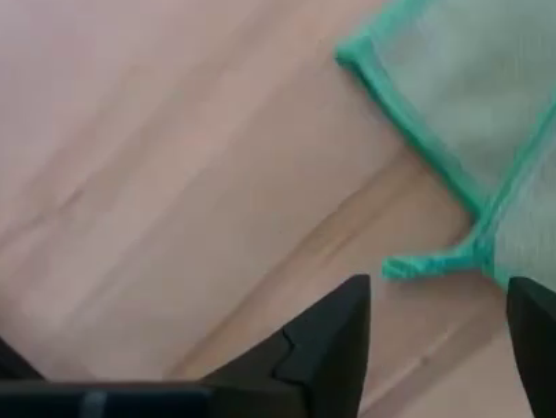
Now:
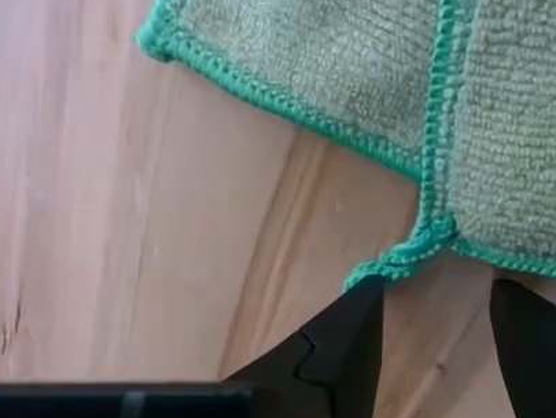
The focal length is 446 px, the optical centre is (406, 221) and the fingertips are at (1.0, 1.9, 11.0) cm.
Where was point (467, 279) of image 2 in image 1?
[473, 297]
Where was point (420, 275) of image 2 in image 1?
[438, 286]
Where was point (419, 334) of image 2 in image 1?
[413, 332]
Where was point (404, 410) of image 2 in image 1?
[381, 388]
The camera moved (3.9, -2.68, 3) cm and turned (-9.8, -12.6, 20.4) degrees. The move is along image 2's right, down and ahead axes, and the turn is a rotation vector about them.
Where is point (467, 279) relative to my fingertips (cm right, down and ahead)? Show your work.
In image 1: (473, 297)
Lens distortion: small
Without the rotation = (473, 297) rotated by (9.8, 12.6, -20.4) degrees = (586, 176)
Disparity in x = 586 − 467 = 119 px
Pixels from centre = 586 − 406 = 180 px
Depth = (focal length × move right − pixels from centre × move ahead) / disparity = (446 × 3.9 − 180 × 3) / 119 = (1739.4 − 540) / 119 = 1199.4 / 119 = 10.1 cm
Right of the camera = (x − centre x) × depth / focal length = (467 − 406) × 10.1 / 446 = 1.4 cm
Down from the camera = (y − centre y) × depth / focal length = (279 − 221) × 10.1 / 446 = 1.3 cm
Offset = (right, down, depth) − fingertips = (1.4, 1.3, 10.1) − (1.0, 1.9, 11.0) = (0.4, -0.6, -0.9) cm
Would the fingertips close on that exact spot? yes
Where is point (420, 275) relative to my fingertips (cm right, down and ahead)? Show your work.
In image 1: (438, 286)
Lens distortion: small
Without the rotation = (438, 286) rotated by (9.8, 12.6, -20.4) degrees = (545, 178)
Disparity in x = 545 − 420 = 125 px
Pixels from centre = 545 − 406 = 139 px
Depth = (focal length × move right − pixels from centre × move ahead) / disparity = (446 × 3.9 − 139 × 3) / 125 = (1739.4 − 417) / 125 = 1322.4 / 125 = 10.6 cm
Right of the camera = (x − centre x) × depth / focal length = (420 − 406) × 10.6 / 446 = 0.3 cm
Down from the camera = (y − centre y) × depth / focal length = (275 − 221) × 10.6 / 446 = 1.3 cm
Offset = (right, down, depth) − fingertips = (0.3, 1.3, 10.6) − (1.0, 1.9, 11.0) = (-0.7, -0.6, -0.4) cm
Would the fingertips close on that exact spot? yes
